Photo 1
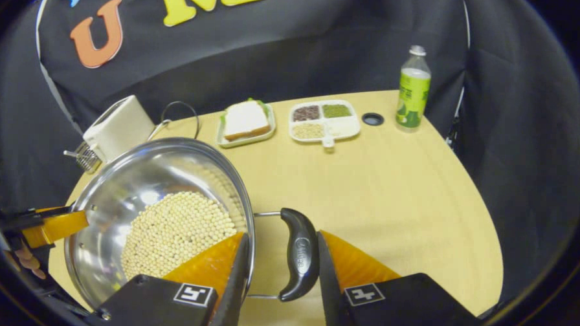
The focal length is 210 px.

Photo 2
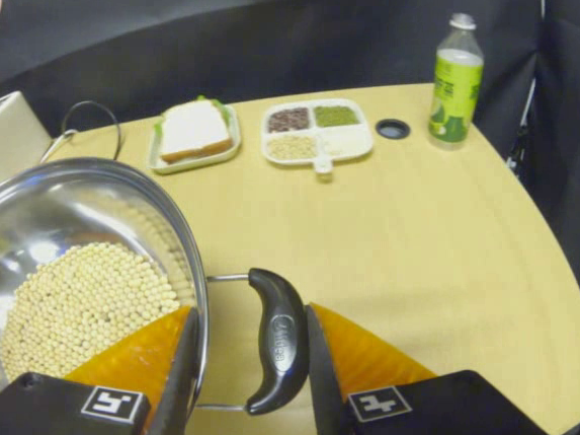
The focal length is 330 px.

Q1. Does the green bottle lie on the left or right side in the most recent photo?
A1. Right

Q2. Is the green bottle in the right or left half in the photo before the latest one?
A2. Right

